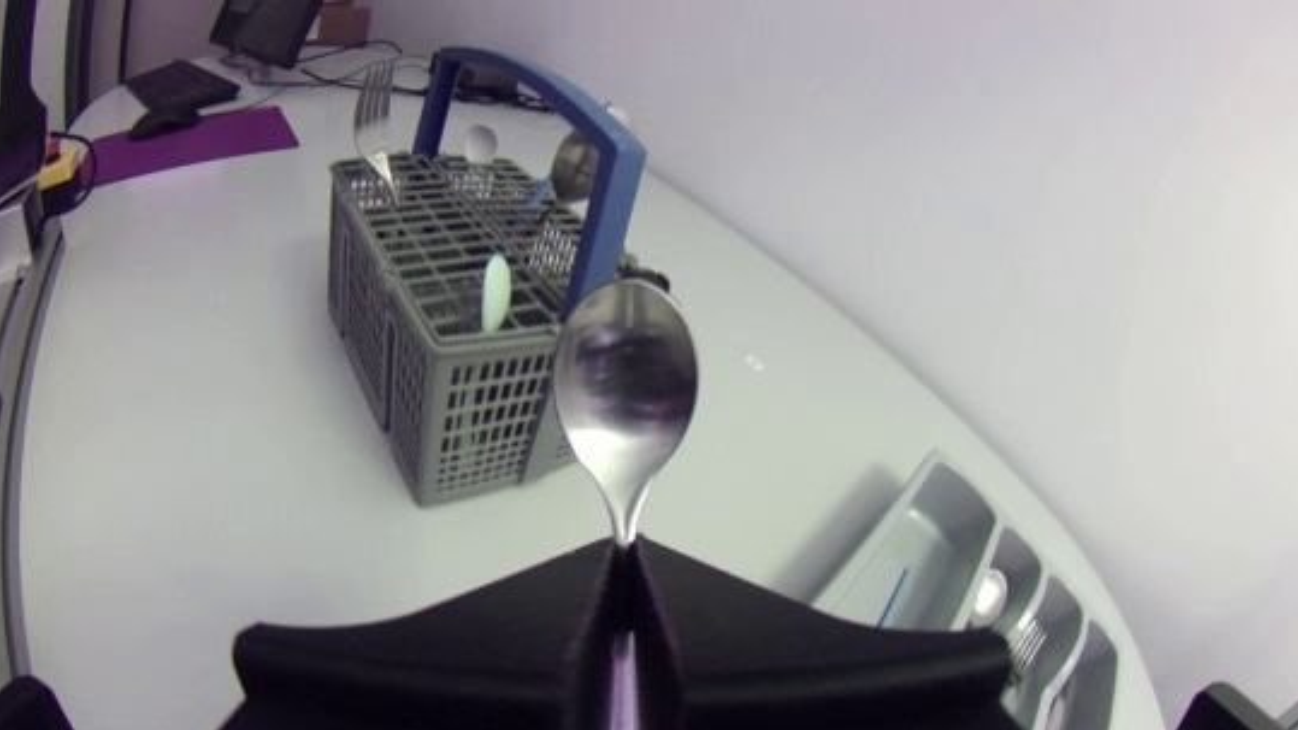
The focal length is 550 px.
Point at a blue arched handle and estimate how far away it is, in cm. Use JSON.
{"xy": [622, 155], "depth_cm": 20.3}
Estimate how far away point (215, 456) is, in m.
0.257
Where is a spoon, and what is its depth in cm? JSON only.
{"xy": [622, 377], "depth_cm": 10.5}
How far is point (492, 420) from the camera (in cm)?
26.9
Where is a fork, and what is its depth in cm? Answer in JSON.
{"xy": [372, 112], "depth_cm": 25.7}
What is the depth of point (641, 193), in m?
0.800
